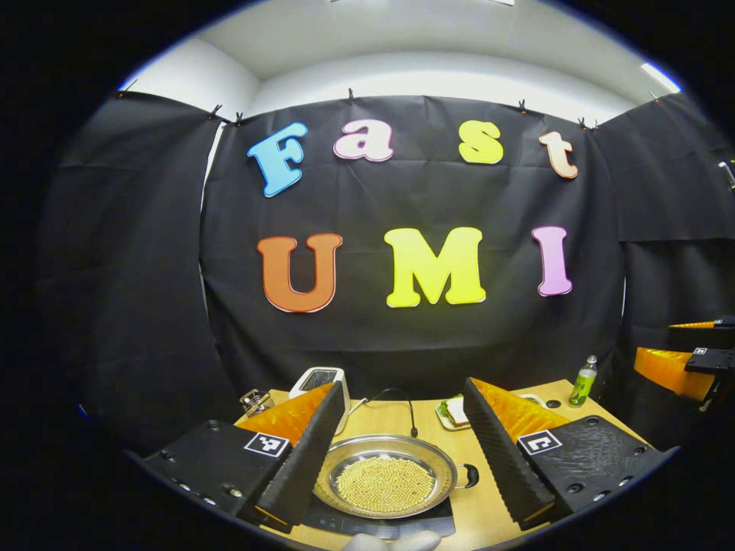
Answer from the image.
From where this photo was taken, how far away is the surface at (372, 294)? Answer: Around 82.4 centimetres.
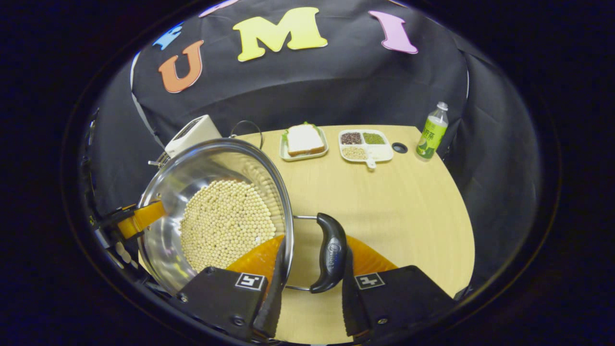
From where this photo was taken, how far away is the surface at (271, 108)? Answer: Around 60.5 centimetres.
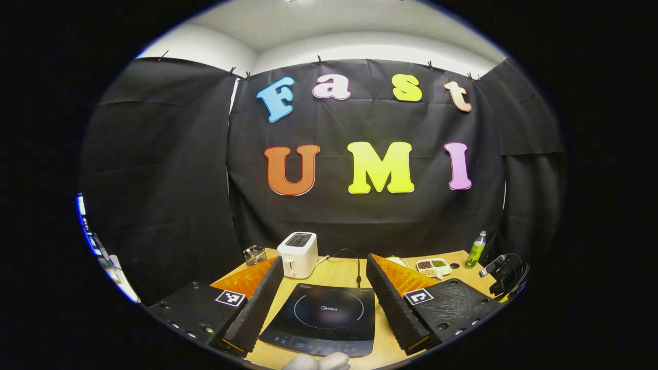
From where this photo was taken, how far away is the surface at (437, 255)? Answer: Around 65.3 centimetres.
